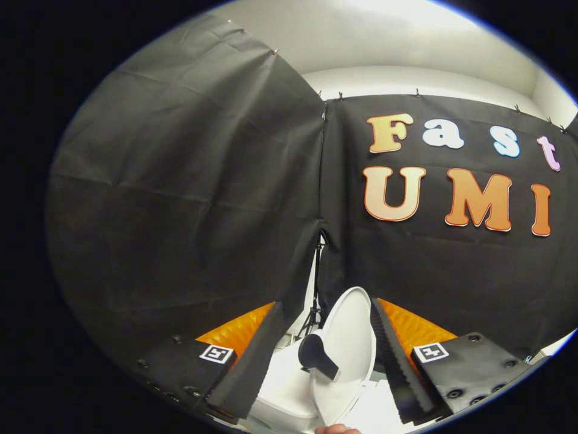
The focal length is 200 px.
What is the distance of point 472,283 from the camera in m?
0.63

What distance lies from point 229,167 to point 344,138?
0.95 metres

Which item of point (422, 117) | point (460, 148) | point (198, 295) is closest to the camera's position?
point (198, 295)

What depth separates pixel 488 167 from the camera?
0.63 m

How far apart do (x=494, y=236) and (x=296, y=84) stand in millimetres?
1603

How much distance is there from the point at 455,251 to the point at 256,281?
3.298ft

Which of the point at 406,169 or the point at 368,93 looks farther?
the point at 368,93

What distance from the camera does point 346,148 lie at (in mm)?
1286

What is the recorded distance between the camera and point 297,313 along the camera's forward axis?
3.704ft

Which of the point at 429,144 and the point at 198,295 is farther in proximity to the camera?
the point at 429,144

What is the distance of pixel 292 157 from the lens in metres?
1.09

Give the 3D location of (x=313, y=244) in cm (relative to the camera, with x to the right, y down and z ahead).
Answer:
(14.8, 19.4, 120.2)

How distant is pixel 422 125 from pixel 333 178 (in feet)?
2.48

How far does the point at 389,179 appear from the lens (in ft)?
3.36

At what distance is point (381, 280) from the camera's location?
3.286 ft

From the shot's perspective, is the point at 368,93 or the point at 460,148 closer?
the point at 460,148

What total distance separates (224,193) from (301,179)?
1.769ft

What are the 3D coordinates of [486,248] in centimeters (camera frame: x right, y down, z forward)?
(97.6, 17.6, 60.3)

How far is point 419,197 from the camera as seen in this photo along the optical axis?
2.912 feet

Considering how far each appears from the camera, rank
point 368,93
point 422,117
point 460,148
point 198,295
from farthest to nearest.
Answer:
point 368,93 > point 422,117 > point 460,148 > point 198,295

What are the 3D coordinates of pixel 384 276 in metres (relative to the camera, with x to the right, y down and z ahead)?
(0.536, 0.394, 0.990)

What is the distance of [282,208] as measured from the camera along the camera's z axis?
100.6 centimetres

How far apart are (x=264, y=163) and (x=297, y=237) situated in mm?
488
